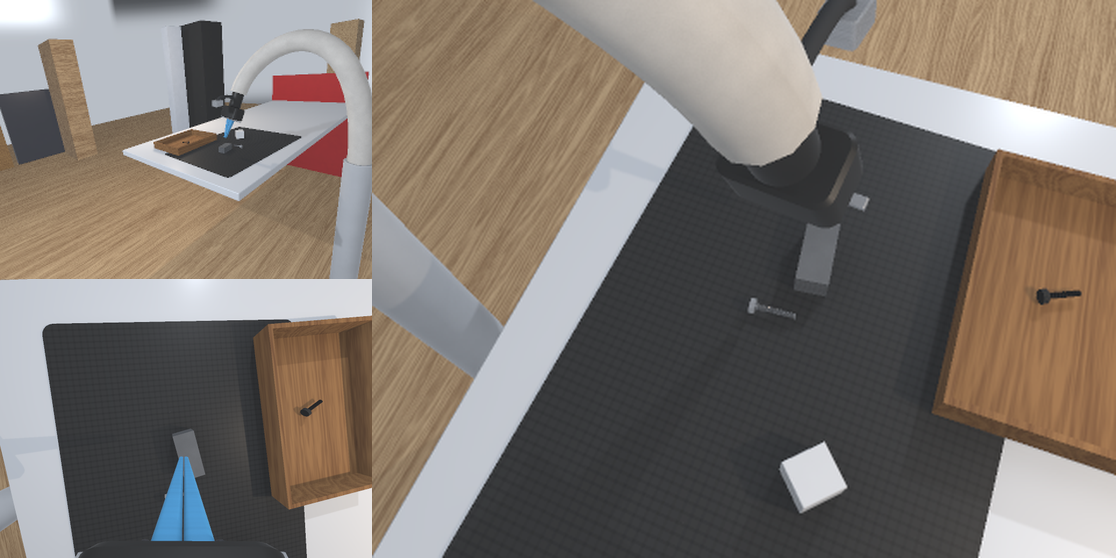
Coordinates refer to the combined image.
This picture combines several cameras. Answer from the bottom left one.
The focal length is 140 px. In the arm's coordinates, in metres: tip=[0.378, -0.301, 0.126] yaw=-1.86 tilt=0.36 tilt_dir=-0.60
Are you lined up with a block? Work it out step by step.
Block: at (189, 450)
Where the gripper would land: (180, 449)
Offset right in the picture: about 0.013 m
Offset up in the picture: about -0.001 m
Picture right, in the arm's axes = (cos(yaw), sin(yaw)) = (cos(-1.86), sin(-1.86)) = (-0.285, -0.958)
Picture up, in the arm's axes = (-sin(yaw), cos(yaw)) = (0.958, -0.285)
Move = offset right * picture right + offset up * picture up = 0.013 * (-0.285, -0.958) + (-0.001) * (0.958, -0.285) = (-0.005, -0.012) m
New position = tip + move = (0.378, -0.301) + (-0.005, -0.012) = (0.373, -0.313) m
Length of the move = sqrt((-0.005)^2 + (-0.012)^2) = 0.013 m
Lined up (within 0.02 m)? 0.013 < 0.02, so yes
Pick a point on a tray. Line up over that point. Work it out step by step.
Tray: at (333, 425)
Where the gripper would land: (180, 449)
Offset right in the picture: about 0.282 m
Offset up in the picture: about 0.032 m
Picture right, in the arm's axes = (cos(yaw), sin(yaw)) = (cos(-1.86), sin(-1.86)) = (-0.285, -0.958)
Picture up, in the arm's axes = (-sin(yaw), cos(yaw)) = (0.958, -0.285)
Move = offset right * picture right + offset up * picture up = 0.282 * (-0.285, -0.958) + 0.032 * (0.958, -0.285) = (-0.050, -0.279) m
New position = tip + move = (0.378, -0.301) + (-0.050, -0.279) = (0.328, -0.580) m
Length of the move = sqrt((-0.050)^2 + (-0.279)^2) = 0.283 m
Lined up to begin with (within 0.02 m)? 0.283 >= 0.02, so no
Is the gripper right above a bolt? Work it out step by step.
Bolt: at (307, 411)
Where the gripper would land: (180, 449)
Offset right in the picture: about 0.211 m
Offset up in the picture: about 0.055 m
Picture right, in the arm's axes = (cos(yaw), sin(yaw)) = (cos(-1.86), sin(-1.86)) = (-0.285, -0.958)
Picture up, in the arm's axes = (-sin(yaw), cos(yaw)) = (0.958, -0.285)
Move = offset right * picture right + offset up * picture up = 0.211 * (-0.285, -0.958) + 0.055 * (0.958, -0.285) = (-0.007, -0.218) m
New position = tip + move = (0.378, -0.301) + (-0.007, -0.218) = (0.371, -0.519) m
Length of the move = sqrt((-0.007)^2 + (-0.218)^2) = 0.218 m
Lined up (within 0.02 m)? 0.218 >= 0.02, so no
